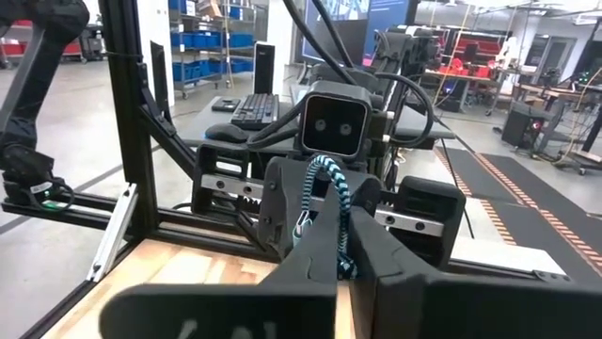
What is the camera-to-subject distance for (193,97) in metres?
4.424

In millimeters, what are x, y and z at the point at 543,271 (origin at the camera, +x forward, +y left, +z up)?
(529, -421, -180)

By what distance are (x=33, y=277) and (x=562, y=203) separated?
3.698 m

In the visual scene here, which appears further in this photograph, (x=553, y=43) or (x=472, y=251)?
(x=553, y=43)

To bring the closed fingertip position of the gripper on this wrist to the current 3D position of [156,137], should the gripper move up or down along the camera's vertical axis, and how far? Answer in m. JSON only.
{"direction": "up", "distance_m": 0.067}

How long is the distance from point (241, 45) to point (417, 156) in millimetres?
3219

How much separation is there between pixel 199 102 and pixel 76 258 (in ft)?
13.271

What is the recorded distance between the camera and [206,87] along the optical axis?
4.991m

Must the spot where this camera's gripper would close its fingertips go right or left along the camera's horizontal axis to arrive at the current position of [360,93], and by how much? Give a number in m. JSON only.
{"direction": "right", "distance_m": 0.027}

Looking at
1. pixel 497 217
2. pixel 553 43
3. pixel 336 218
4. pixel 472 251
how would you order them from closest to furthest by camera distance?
1. pixel 336 218
2. pixel 472 251
3. pixel 497 217
4. pixel 553 43

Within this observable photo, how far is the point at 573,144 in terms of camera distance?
158.91 inches

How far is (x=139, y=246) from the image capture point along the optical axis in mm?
507

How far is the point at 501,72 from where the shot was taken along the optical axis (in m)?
4.444

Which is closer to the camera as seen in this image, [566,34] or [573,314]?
[573,314]

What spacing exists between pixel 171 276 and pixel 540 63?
5.539 meters

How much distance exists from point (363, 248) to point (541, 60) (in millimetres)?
5664

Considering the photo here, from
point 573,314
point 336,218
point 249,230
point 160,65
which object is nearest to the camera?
point 573,314

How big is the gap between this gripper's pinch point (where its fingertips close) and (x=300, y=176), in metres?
0.073

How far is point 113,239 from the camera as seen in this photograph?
0.462 m

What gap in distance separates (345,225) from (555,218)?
3.233m

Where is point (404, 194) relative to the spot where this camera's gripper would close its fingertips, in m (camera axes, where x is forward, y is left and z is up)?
(0.099, -0.059, 0.002)

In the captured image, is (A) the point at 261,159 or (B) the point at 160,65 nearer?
(A) the point at 261,159

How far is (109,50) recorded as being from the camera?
40.4cm

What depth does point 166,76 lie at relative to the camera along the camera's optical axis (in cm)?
323.4

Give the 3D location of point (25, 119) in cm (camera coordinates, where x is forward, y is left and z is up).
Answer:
(49.9, 46.3, 8.4)

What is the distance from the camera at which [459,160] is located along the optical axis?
3.585 meters

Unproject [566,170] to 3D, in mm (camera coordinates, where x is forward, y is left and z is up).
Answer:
(3636, -3178, -14)
